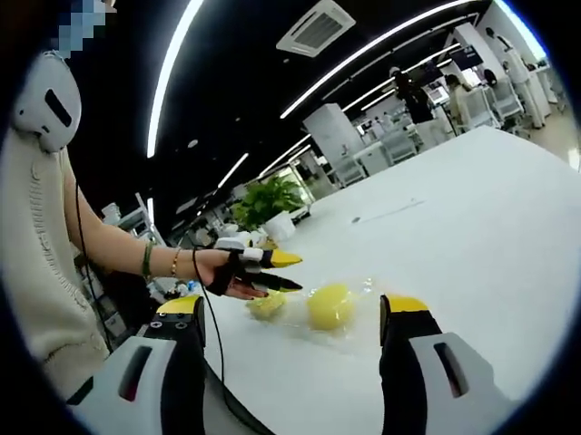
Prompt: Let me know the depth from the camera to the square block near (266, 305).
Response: 39.7 centimetres

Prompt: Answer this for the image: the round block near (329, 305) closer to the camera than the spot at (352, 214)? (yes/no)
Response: Yes

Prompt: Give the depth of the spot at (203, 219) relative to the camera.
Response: 546.4 centimetres

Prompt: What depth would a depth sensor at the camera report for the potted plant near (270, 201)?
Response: 92.1 centimetres

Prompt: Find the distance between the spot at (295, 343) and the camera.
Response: 27.2 centimetres

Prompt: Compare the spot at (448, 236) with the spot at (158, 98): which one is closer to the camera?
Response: The spot at (448, 236)

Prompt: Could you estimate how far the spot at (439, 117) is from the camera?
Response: 176.9 centimetres

